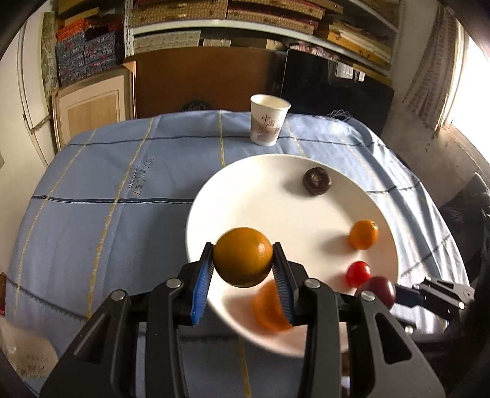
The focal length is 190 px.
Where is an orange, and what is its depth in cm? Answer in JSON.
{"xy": [243, 257], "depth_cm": 9.9}
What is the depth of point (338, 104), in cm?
102.7
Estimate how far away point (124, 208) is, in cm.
21.6
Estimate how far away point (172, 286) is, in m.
0.077
